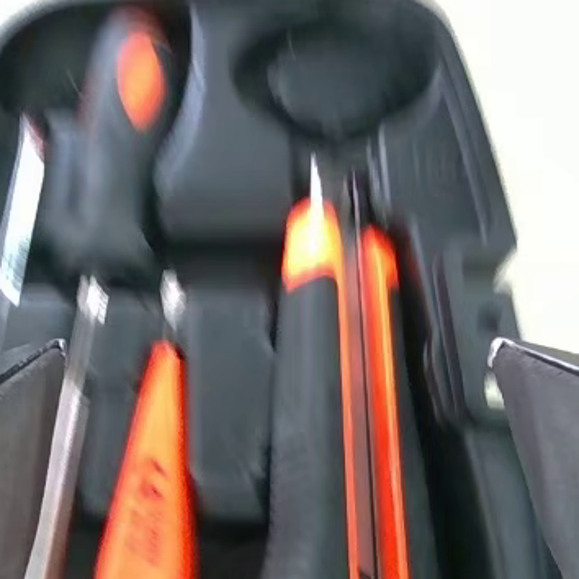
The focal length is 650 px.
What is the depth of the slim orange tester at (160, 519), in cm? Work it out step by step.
True span ≈ 1.7 cm
Opposite edges: (108, 513), (193, 523)
Span in pixels = sqrt((193 - 108)^2 + (523 - 513)^2) = 86 px
Distance from the camera = focal length * true span / span in pixels = 650 * 1.7 / 86 = 12.8 cm
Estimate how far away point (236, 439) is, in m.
0.139
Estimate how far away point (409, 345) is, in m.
0.150
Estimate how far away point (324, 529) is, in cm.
12.0
